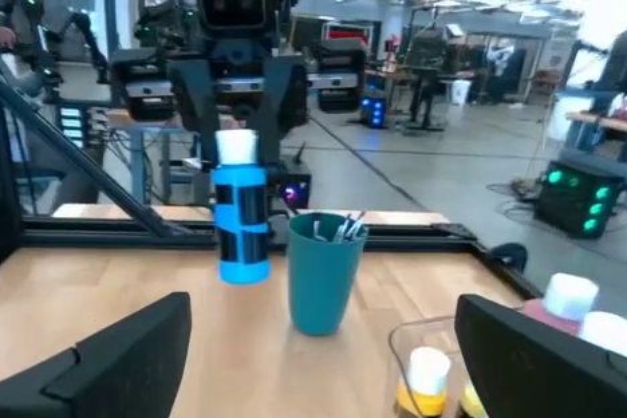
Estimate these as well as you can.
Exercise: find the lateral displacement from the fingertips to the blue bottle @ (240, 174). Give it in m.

Left: 0.040 meters

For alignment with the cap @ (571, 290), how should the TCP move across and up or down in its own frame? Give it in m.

Right: 0.175 meters; down: 0.076 meters

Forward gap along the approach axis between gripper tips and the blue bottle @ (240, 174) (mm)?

170 millimeters

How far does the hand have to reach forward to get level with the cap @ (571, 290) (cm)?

15.8 centimeters

